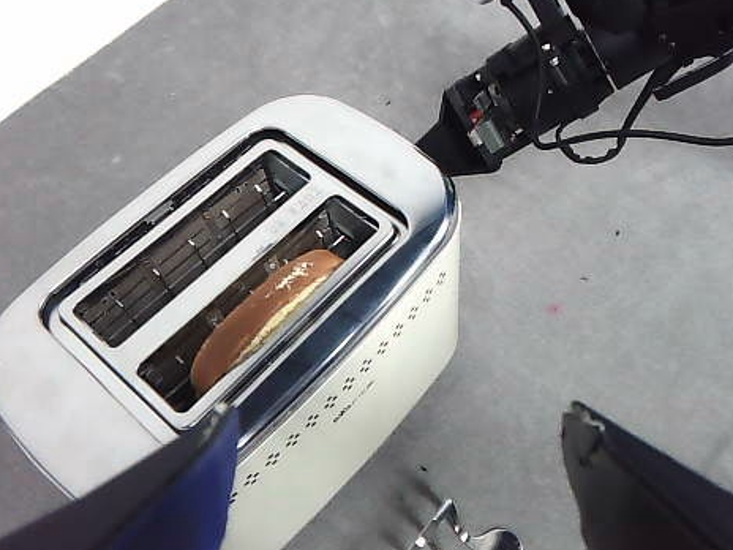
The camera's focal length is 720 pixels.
Q: What's the camera's distance to pixel column 727, row 51? Answer in a sentence.
A: It's about 40.6 centimeters away.
Q: How far away does pixel column 443, row 490 sit from the point where this was shot? Answer in a sentence.
A: It's about 48.7 centimeters away.
Q: Quick one: depth of pixel column 106, row 253? Answer in a sentence.
A: I'd estimate 40.0 centimeters.
Q: How far would I have to move to get from pixel column 492, row 19 to pixel column 84, row 285 in a straight line? Tell me briefly.
A: Around 50.8 centimeters, point to point.
Q: What is the distance between the camera and pixel column 109, row 166? Answer in a sentence.
A: Its depth is about 66.6 centimeters.
